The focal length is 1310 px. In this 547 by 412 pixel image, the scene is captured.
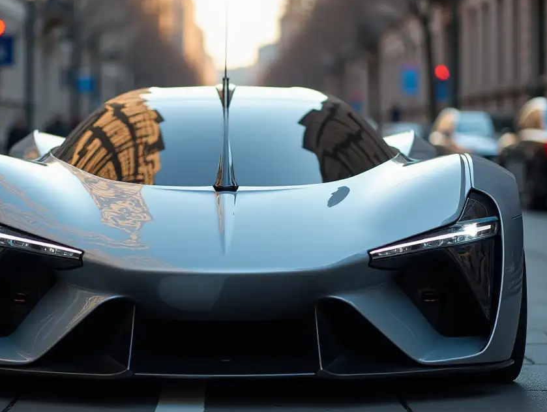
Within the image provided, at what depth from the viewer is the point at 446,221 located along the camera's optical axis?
4952 millimetres

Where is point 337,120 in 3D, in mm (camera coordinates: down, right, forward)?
(-398, 296, 6090)

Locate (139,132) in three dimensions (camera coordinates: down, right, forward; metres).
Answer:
(-0.33, -0.60, 5.82)

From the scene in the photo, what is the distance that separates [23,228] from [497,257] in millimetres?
1786

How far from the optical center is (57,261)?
15.6 feet

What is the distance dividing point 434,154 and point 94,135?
5.53ft

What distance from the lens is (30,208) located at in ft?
16.4

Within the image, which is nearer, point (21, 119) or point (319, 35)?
point (21, 119)

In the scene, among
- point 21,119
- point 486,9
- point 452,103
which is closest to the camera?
point 21,119

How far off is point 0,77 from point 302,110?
133 ft

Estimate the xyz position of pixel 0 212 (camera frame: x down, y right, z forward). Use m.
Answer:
(0.02, -1.04, 4.96)

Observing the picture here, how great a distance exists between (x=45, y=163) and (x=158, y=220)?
1062 mm

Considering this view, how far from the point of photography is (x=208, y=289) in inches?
180

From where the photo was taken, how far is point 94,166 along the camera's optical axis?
563cm

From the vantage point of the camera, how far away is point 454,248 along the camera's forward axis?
16.1 feet

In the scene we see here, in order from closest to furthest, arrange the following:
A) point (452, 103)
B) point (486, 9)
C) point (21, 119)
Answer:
point (21, 119) → point (452, 103) → point (486, 9)

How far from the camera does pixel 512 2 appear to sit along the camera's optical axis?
139 feet

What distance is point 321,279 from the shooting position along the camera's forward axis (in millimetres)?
4641

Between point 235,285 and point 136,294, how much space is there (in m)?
0.35

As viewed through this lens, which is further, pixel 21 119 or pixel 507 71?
pixel 507 71

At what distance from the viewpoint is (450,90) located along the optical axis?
124ft

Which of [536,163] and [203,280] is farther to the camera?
[536,163]

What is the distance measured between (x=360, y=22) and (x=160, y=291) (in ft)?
204
